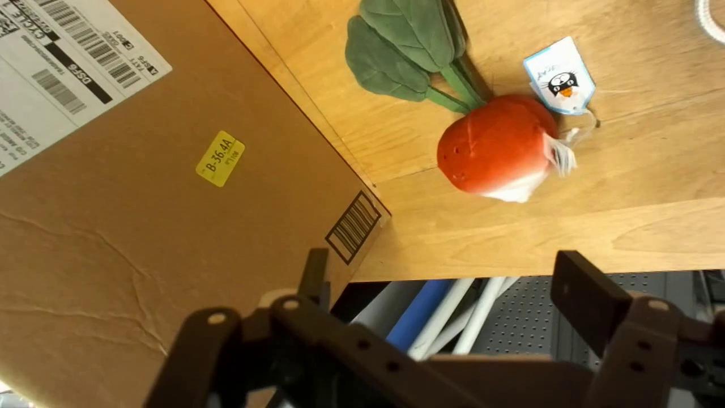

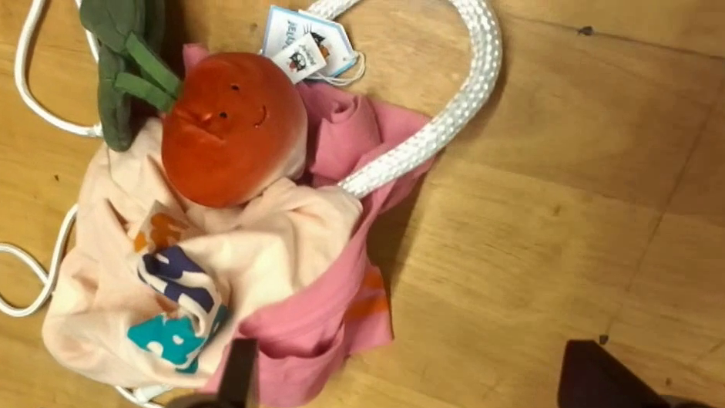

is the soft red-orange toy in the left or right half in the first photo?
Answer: Right.
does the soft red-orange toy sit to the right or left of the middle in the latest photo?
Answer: Left.
